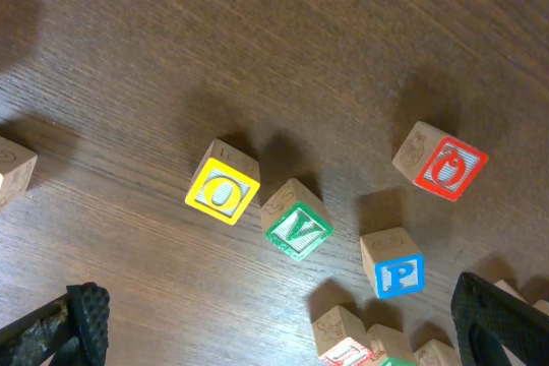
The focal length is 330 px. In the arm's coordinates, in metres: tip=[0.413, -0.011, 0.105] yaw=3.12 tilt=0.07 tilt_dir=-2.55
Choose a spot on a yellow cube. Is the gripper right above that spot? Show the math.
Yellow cube: pixel (225, 184)
Going straight down, the gripper lands at: (259, 182)
Offset right in the image ≈ -0.017 m
Offset up in the image ≈ 0.000 m
Image right, in the arm's axes = (cos(yaw), sin(yaw)) = (cos(3.12), sin(3.12)) = (-1.000, 0.022)
Image up, in the arm's axes = (-sin(yaw), cos(yaw)) = (-0.022, -1.000)
Move = offset right × image right + offset up × image up = -0.017 × (-1.000, 0.022) + 0.000 × (-0.022, -1.000) = (0.017, 0.000) m
New position = tip + move = (0.413, -0.011) + (0.017, 0.000) = (0.430, -0.011) m
Length of the move = √(0.017² + 0.000²) = 0.017 m
Lined up (within 0.02 m)? 0.017 < 0.02, so yes
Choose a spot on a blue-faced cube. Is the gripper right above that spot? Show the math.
Blue-faced cube: pixel (392, 257)
Going straight down, the gripper lands at: (259, 182)
Offset right in the image ≈ 0.081 m
Offset up in the image ≈ -0.052 m
Image right, in the arm's axes = (cos(yaw), sin(yaw)) = (cos(3.12), sin(3.12)) = (-1.000, 0.022)
Image up, in the arm's axes = (-sin(yaw), cos(yaw)) = (-0.022, -1.000)
Move = offset right × image right + offset up × image up = 0.081 × (-1.000, 0.022) + (-0.052) × (-0.022, -1.000) = (-0.080, 0.054) m
New position = tip + move = (0.413, -0.011) + (-0.080, 0.054) = (0.333, 0.043) m
Length of the move = √((-0.080)² + 0.054²) = 0.097 m
Lined up (within 0.02 m)? 0.097 ≥ 0.02, so no
